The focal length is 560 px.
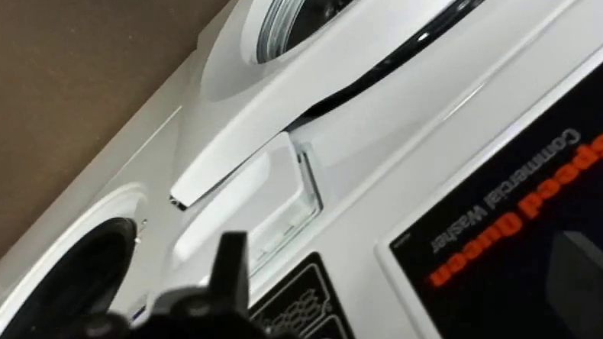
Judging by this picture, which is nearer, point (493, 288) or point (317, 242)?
point (493, 288)

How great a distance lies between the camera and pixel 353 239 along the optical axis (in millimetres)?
308

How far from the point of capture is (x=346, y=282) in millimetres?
291

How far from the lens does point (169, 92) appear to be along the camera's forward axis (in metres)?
1.02

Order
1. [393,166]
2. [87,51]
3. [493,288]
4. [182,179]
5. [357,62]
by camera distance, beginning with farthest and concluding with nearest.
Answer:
1. [87,51]
2. [182,179]
3. [357,62]
4. [393,166]
5. [493,288]

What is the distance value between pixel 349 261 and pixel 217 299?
0.19 m

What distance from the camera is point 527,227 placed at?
0.23 meters

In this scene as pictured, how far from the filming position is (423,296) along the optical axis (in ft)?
0.82

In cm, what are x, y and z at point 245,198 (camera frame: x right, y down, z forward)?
(-4.0, 2.1, 40.1)

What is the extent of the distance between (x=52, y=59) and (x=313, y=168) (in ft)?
2.73

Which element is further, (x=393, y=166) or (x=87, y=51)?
(x=87, y=51)

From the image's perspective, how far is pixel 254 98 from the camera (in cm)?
45.5

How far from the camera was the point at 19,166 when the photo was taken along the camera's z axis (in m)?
1.15

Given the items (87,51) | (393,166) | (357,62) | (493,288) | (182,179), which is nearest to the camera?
(493,288)

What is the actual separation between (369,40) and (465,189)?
6.54 inches

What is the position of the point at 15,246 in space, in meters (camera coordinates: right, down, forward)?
(-0.610, 0.166, 1.181)

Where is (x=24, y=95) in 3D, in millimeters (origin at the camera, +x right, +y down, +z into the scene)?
(-535, -143, 1076)

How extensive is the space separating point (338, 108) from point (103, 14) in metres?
0.75

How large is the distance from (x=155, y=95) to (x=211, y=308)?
1035 millimetres

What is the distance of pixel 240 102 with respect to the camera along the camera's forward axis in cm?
47.7

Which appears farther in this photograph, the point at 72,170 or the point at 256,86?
the point at 72,170

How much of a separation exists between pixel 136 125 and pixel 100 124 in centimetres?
12.5

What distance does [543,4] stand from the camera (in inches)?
12.56
